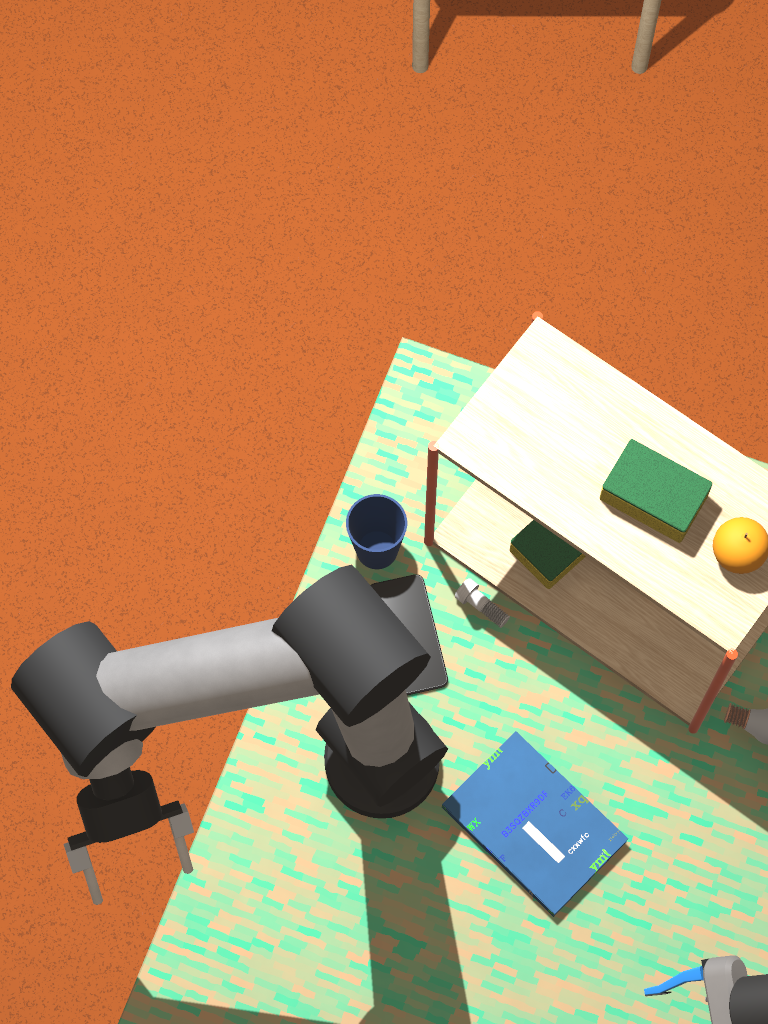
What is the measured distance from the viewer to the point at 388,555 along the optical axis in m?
2.70

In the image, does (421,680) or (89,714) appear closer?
(89,714)

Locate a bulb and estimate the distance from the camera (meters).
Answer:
(749, 721), 2.658 meters

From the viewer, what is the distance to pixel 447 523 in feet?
9.09

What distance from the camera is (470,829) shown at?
2.63m

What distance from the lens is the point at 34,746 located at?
342.0 cm

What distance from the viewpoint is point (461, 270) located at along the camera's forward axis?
369.5 cm

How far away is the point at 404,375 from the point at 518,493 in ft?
1.48

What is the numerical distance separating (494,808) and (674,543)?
0.43 m

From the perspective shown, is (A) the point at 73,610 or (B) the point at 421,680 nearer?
(B) the point at 421,680

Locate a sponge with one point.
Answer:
[655,490]

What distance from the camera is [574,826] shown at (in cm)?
263.0

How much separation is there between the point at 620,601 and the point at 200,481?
103.4 centimetres

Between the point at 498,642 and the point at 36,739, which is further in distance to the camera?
the point at 36,739

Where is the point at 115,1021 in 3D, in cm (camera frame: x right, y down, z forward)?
(-39.9, 75.7, 327.8)

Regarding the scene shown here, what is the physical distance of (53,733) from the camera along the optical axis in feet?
7.16

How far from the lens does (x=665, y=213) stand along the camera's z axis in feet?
12.24

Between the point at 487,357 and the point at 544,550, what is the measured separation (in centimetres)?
97.3

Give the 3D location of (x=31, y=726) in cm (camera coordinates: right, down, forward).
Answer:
(-54.8, 33.3, 343.1)
